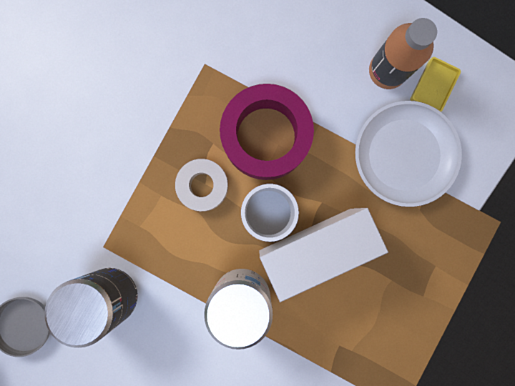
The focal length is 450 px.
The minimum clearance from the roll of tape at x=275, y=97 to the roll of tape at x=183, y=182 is 15 mm.
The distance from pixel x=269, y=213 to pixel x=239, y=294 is 140 mm.
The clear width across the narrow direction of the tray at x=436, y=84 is 39 mm.
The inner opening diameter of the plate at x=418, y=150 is 129 mm.
